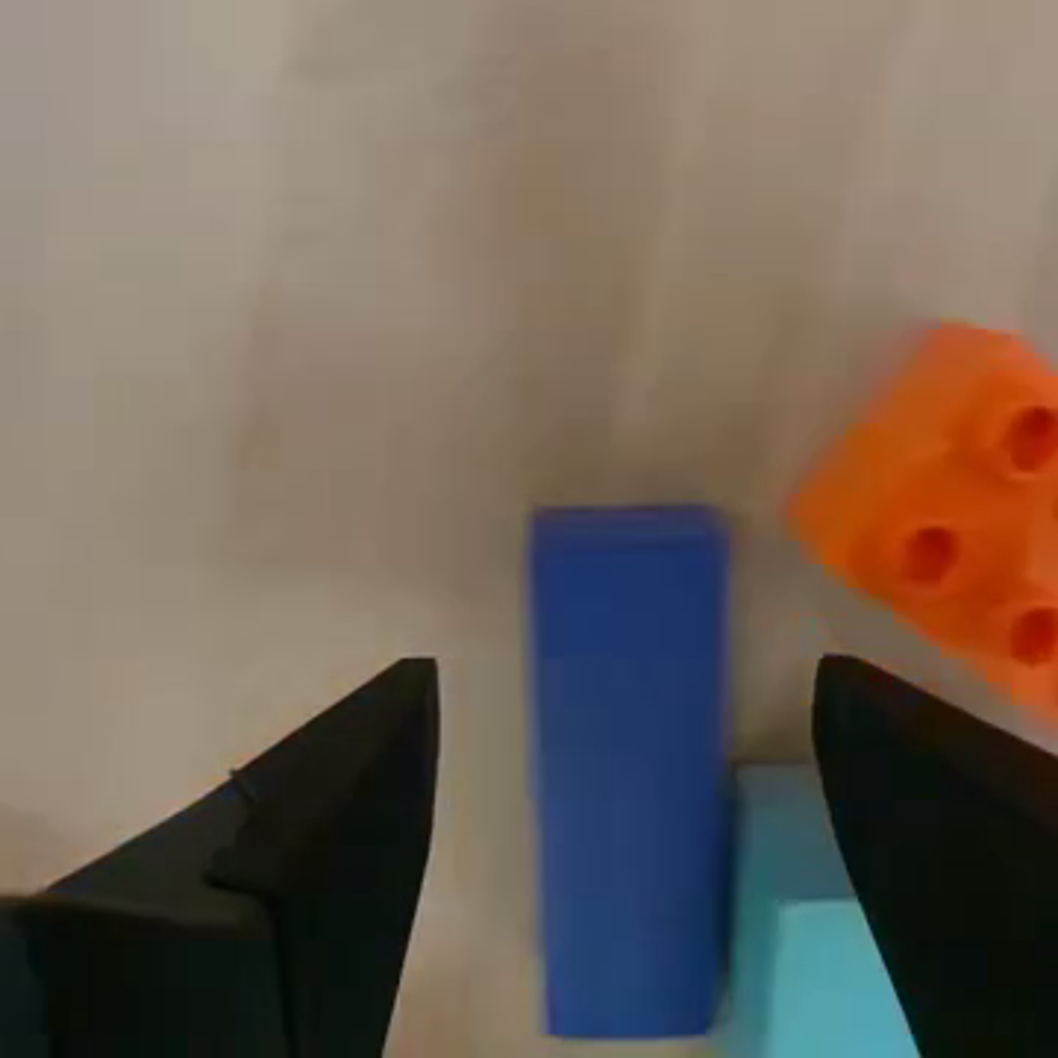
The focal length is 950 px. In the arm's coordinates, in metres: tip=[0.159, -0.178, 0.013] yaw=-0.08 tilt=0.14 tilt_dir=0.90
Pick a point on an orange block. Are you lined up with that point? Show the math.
Orange block: at (991, 504)
Spot straight below the gripper: (598, 666)
Error right in the picture ≈ 0.046 m
Error up in the picture ≈ 0.021 m
Picture right, in the arm's axes = (cos(yaw), sin(yaw)) = (cos(-0.08), sin(-0.08)) = (0.997, -0.080)
Picture up, in the arm's axes = (-sin(yaw), cos(yaw)) = (0.080, 0.997)
Move = error right × picture right + error up × picture up = 0.046 × (0.997, -0.080) + 0.021 × (0.080, 0.997) = (0.048, 0.017) m
Goal = tip + move = (0.159, -0.178) + (0.048, 0.017) = (0.207, -0.161) m
Length of the move = √(0.048² + 0.017²) = 0.051 m
Lined up (within 0.02 m)? 0.051 ≥ 0.02, so no
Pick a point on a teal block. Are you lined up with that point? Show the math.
Teal block: at (815, 994)
Spot straight below the gripper: (598, 666)
Error right in the picture ≈ 0.027 m
Error up in the picture ≈ -0.042 m
Picture right, in the arm's axes = (cos(yaw), sin(yaw)) = (cos(-0.08), sin(-0.08)) = (0.997, -0.080)
Picture up, in the arm's axes = (-sin(yaw), cos(yaw)) = (0.080, 0.997)
Move = error right × picture right + error up × picture up = 0.027 × (0.997, -0.080) + (-0.042) × (0.080, 0.997) = (0.024, -0.044) m
Goal = tip + move = (0.159, -0.178) + (0.024, -0.044) = (0.183, -0.222) m
Length of the move = √(0.024² + (-0.044)²) = 0.050 m
Lined up (within 0.02 m)? 0.050 ≥ 0.02, so no
